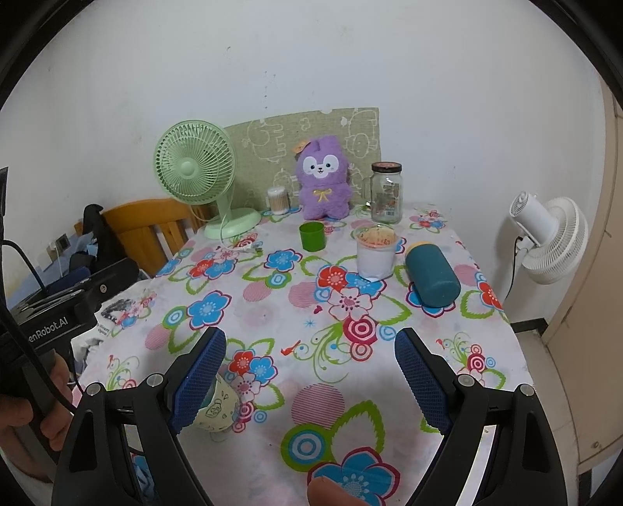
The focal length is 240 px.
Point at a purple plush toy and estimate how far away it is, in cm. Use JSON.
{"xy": [323, 164], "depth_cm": 56.7}
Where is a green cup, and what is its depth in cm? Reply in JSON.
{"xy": [312, 231], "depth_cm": 51.2}
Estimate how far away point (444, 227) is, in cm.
51.3
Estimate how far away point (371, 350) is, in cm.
28.3
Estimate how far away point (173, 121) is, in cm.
58.0
